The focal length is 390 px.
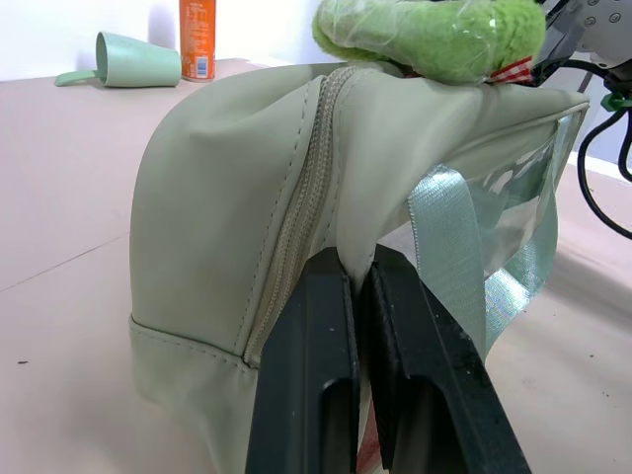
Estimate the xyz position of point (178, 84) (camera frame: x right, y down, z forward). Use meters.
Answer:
(-0.210, -0.233, 0.586)

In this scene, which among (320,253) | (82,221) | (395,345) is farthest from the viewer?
(82,221)

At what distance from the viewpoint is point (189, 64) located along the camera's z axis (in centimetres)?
61.6

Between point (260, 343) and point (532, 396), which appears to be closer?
point (260, 343)

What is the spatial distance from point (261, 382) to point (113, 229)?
26.1cm

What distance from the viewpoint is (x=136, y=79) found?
0.54 metres

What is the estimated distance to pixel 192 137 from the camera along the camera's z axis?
10.8cm

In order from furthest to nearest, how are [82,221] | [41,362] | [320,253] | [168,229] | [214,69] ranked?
[214,69]
[82,221]
[41,362]
[168,229]
[320,253]

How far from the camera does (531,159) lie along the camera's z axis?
17.7 centimetres

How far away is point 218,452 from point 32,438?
9.4 cm

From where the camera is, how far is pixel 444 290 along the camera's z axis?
0.12m

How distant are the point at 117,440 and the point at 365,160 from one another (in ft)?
0.53

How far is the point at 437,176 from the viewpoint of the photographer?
10.8 centimetres

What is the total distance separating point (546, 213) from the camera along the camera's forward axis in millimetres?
223

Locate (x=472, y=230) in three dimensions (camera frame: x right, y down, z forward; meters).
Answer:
(0.049, -0.002, 0.123)

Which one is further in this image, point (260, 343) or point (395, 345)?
point (260, 343)

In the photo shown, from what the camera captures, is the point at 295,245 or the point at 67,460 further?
the point at 67,460

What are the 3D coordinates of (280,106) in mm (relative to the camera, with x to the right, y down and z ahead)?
(-10, -35, 104)

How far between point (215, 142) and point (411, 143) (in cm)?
5.2

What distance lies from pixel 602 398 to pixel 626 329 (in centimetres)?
8.8

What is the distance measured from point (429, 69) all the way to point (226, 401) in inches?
4.61

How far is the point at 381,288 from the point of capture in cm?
7.5

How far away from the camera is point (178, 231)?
0.12 meters
